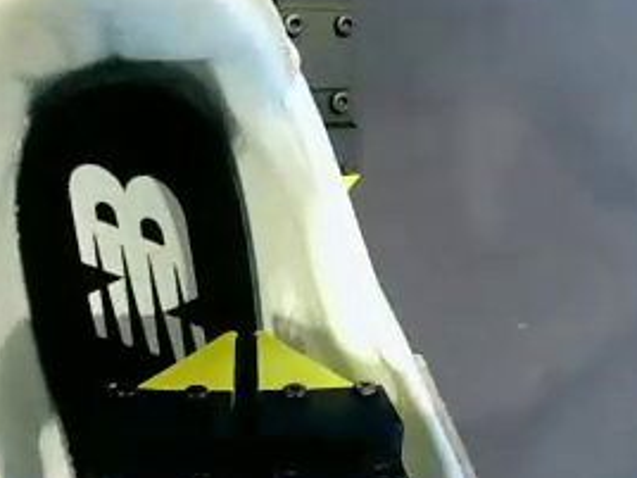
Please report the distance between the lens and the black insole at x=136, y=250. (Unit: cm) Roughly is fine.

about 12 cm

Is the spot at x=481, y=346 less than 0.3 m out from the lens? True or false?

true

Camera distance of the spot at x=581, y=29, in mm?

about 242 mm

